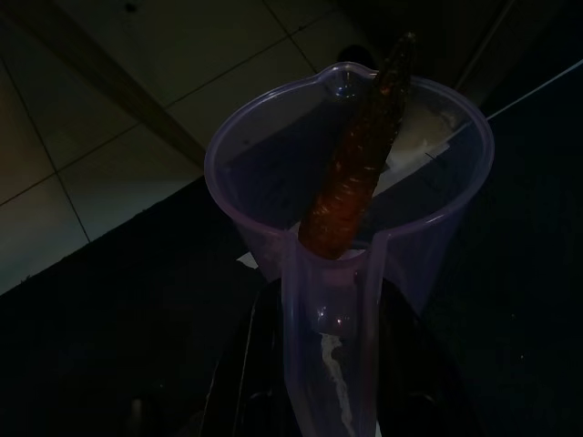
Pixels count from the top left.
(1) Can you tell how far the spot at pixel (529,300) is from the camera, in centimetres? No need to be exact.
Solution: Around 57 cm.
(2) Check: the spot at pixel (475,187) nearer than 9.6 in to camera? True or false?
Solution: True.
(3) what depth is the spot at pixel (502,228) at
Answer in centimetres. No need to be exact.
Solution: Around 59 cm.
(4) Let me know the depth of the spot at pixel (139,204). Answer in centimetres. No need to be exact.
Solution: Around 69 cm.
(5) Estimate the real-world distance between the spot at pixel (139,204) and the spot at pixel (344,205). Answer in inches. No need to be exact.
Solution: Around 26 in.
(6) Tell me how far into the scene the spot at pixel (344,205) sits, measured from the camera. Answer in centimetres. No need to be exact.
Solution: Around 12 cm.
